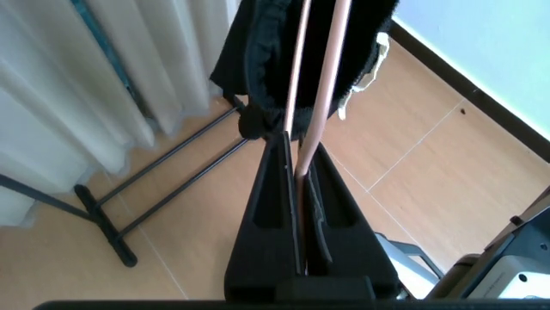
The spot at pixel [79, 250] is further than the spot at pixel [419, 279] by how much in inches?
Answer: 6.8 inches
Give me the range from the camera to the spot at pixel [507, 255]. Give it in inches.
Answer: 12.5 inches
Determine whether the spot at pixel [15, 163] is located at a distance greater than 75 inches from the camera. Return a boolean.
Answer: false
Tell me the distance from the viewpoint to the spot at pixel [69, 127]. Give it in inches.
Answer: 33.6 inches
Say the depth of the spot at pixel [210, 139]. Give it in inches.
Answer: 51.5 inches
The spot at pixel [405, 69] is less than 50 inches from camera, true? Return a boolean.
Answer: false
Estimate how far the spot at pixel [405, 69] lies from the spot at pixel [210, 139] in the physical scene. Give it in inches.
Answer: 45.5 inches
